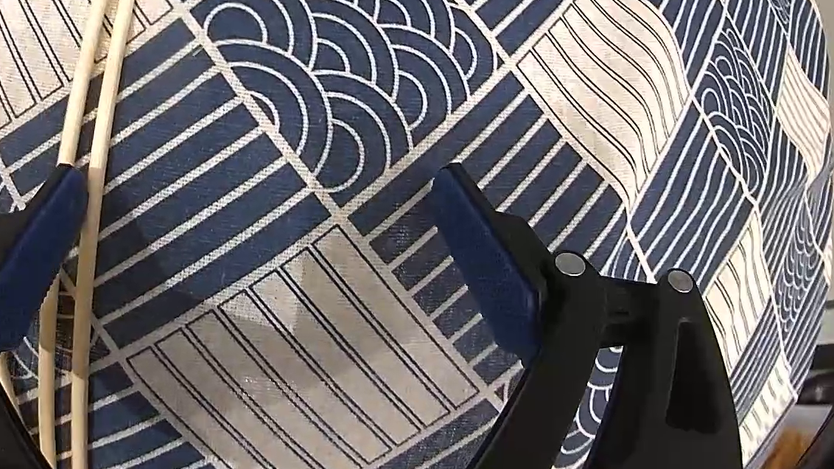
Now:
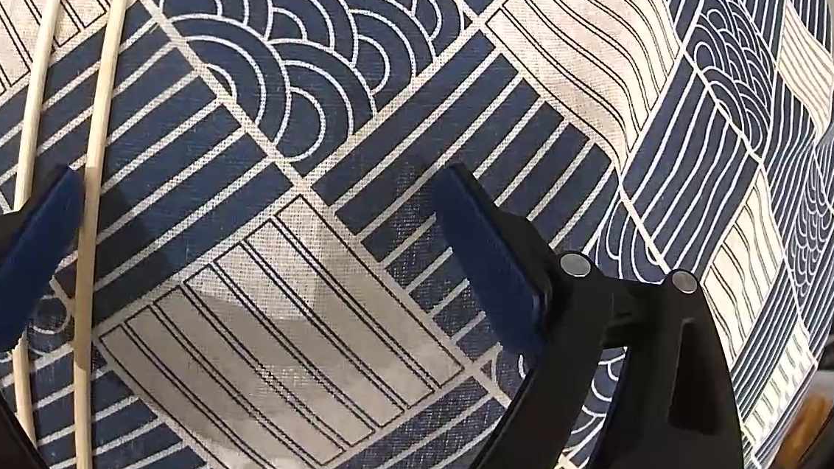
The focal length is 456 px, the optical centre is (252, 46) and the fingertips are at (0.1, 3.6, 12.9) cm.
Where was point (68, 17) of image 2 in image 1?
[106, 32]
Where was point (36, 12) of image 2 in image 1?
[71, 24]
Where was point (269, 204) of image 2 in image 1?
[306, 233]
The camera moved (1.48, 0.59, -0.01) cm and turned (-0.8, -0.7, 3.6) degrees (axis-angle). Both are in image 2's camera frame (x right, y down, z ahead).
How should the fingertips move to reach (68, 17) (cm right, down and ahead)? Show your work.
Same point in image 1: (106, 32)
Lens distortion: too large to triangulate
Depth by eye ≈ 13.6 cm
Right of the camera ≈ -5.9 cm
Down from the camera ≈ -0.9 cm
From the fingertips = (right, down, depth) − fingertips = (-5.9, -0.9, 13.6) − (0.1, 3.6, 12.9) = (-6.0, -4.5, 0.7) cm
If I closed now, would that point be between the fingertips? no
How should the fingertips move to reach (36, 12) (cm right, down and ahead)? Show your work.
Same point in image 1: (71, 24)
Lens distortion: too large to triangulate
Depth by eye ≈ 13.7 cm
Right of the camera ≈ -7.1 cm
Down from the camera ≈ -1.1 cm
From the fingertips = (right, down, depth) − fingertips = (-7.1, -1.1, 13.7) − (0.1, 3.6, 12.9) = (-7.2, -4.7, 0.8) cm
If I closed now, would that point be between the fingertips? no
